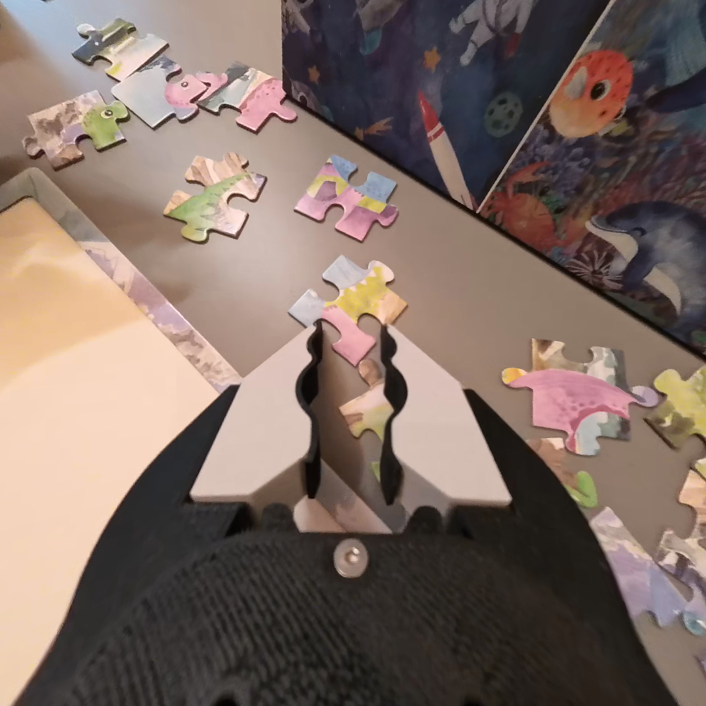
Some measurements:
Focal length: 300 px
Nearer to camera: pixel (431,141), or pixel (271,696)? pixel (271,696)
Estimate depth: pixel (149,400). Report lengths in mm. 145 millimetres
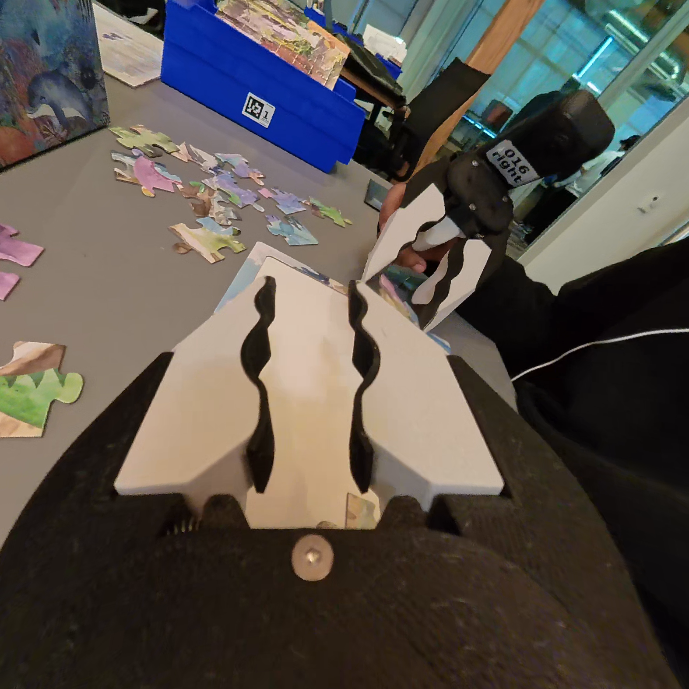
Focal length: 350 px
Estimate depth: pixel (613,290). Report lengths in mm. 397 millimetres
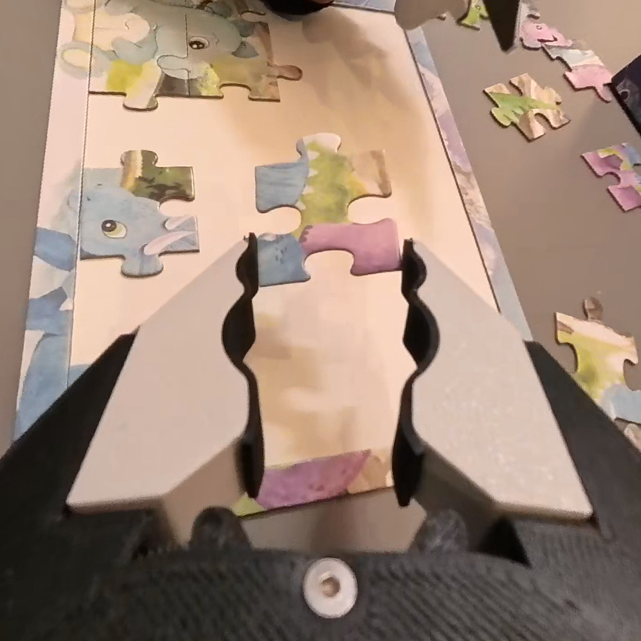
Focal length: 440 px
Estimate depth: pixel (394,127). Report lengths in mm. 245 millimetres
